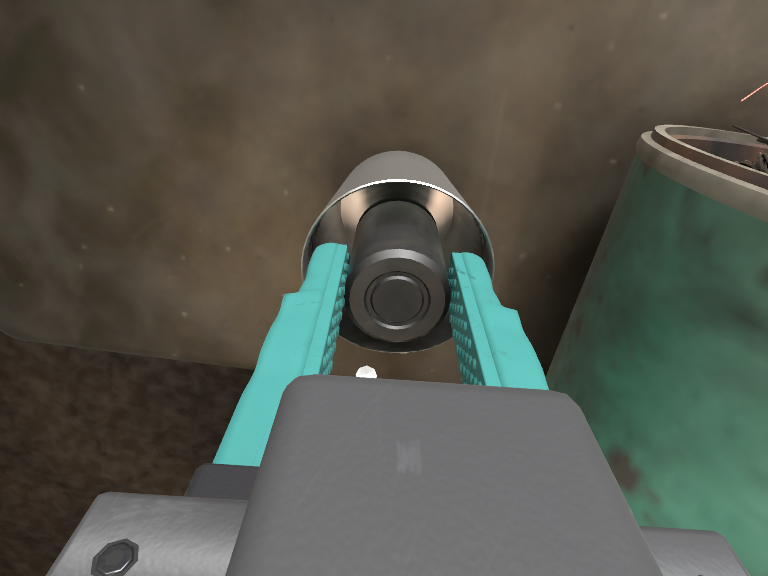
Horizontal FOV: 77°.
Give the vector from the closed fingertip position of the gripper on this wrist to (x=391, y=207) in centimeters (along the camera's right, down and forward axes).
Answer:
(-0.2, -2.4, 1.6)

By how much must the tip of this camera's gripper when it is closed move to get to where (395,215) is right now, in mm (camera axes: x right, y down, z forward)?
(-1, -20, 7)

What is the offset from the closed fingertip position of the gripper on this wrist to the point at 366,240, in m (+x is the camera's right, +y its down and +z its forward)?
(-0.011, -0.010, -0.005)

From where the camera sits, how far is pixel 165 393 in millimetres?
1262

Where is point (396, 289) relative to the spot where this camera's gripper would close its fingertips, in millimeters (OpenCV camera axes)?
(-1, 7, -15)

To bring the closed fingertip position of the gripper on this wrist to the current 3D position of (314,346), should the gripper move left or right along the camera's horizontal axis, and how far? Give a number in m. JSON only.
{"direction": "left", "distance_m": 0.021}

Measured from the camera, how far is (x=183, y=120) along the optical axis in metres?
0.214

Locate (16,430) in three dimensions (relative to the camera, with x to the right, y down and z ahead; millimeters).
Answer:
(-1023, 397, 1337)

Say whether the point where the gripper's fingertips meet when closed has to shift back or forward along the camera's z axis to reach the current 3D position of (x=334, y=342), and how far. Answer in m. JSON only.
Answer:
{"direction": "back", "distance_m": 0.035}

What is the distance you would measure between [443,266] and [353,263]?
0.030m

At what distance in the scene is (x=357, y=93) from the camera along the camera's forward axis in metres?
0.207

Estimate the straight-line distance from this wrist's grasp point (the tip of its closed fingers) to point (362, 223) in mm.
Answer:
29

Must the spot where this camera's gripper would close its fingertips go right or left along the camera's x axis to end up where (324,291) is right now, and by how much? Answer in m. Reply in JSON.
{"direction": "left", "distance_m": 0.021}

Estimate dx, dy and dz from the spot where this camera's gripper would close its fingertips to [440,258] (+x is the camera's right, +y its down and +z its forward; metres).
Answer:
(0.014, -0.003, -0.008)

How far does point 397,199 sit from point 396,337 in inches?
2.39

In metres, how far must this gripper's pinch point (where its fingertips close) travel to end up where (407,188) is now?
0.070

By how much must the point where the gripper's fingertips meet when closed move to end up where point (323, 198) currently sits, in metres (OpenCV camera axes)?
(-0.034, -0.036, 0.061)

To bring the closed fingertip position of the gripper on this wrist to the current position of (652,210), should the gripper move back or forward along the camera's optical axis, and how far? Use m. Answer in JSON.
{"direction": "back", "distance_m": 0.036}

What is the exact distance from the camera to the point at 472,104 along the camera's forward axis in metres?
0.208
